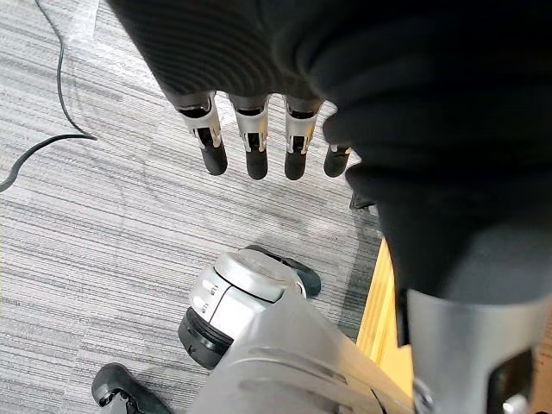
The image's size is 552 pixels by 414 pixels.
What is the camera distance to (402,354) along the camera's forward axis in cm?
34.8

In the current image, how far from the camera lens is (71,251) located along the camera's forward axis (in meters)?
0.507

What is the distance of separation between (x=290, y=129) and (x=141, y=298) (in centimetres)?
51.0

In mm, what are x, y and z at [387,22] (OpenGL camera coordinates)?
(18, 32, -43)

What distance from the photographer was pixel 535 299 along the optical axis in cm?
4.8

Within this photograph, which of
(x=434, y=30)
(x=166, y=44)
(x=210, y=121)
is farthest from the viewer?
(x=210, y=121)

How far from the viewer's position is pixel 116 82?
519 mm

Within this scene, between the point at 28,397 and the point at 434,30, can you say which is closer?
the point at 434,30

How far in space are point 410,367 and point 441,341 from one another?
34.6 centimetres

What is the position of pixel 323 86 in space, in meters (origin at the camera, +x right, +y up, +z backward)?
(0.010, 0.030, -0.060)

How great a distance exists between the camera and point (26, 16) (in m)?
0.495

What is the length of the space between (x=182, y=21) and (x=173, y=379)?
2.042 feet

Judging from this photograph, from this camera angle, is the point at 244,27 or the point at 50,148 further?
the point at 50,148

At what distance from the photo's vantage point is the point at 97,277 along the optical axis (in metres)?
0.510

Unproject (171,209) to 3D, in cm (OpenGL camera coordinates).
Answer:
(-22.8, 1.4, -52.8)

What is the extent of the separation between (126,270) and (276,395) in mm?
545

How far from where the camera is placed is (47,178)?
19.75 inches

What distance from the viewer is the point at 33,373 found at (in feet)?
1.623

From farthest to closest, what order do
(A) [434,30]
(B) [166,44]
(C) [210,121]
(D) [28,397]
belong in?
1. (D) [28,397]
2. (C) [210,121]
3. (B) [166,44]
4. (A) [434,30]

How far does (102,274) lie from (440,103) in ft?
2.032

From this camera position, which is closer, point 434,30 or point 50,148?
point 434,30

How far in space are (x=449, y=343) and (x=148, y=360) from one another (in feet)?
1.985

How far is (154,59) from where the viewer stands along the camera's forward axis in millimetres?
76
